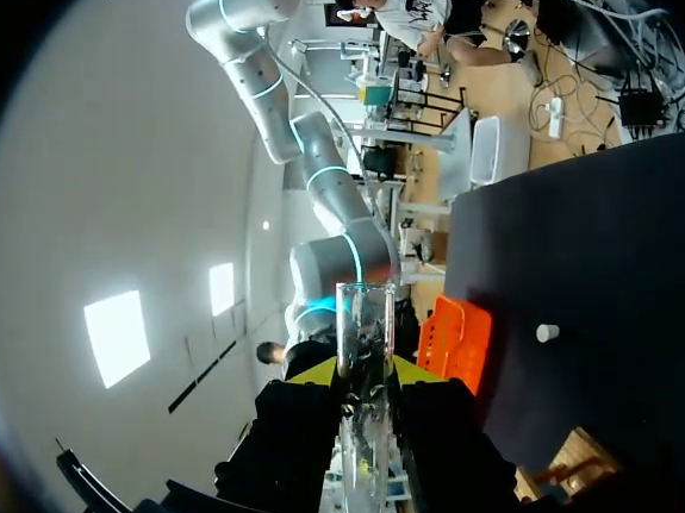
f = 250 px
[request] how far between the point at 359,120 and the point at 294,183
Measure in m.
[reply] 2.01
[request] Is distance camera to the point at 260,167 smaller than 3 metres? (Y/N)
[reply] N
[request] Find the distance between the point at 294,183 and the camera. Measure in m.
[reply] 5.27
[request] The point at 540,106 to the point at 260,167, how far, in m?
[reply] 3.92
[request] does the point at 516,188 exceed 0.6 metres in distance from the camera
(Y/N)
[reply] N
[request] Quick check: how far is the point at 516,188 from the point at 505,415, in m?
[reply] 0.37
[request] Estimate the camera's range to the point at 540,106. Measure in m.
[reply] 0.91
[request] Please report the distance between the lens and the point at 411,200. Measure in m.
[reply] 4.00
